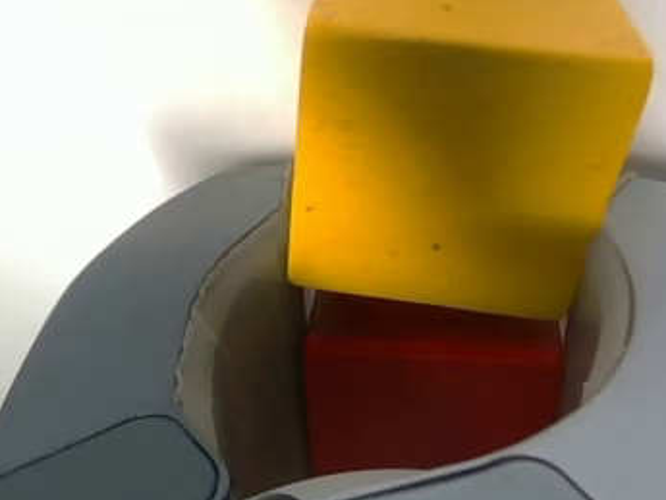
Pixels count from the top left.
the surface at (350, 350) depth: 4 inches.
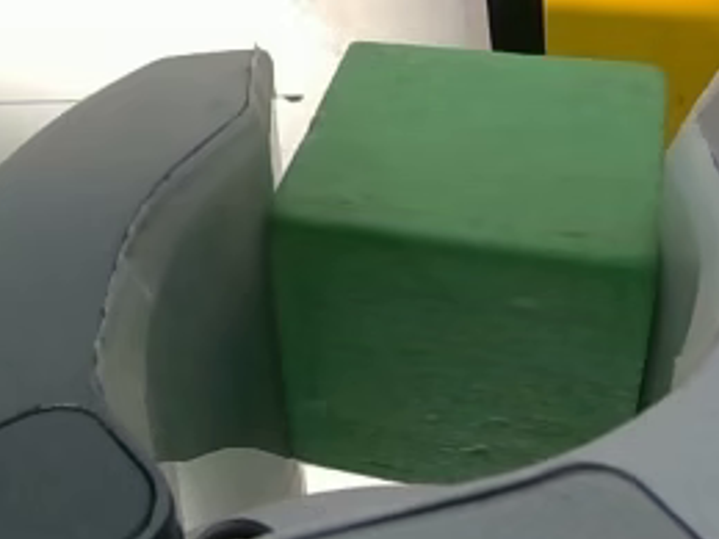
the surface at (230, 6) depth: 10 inches.
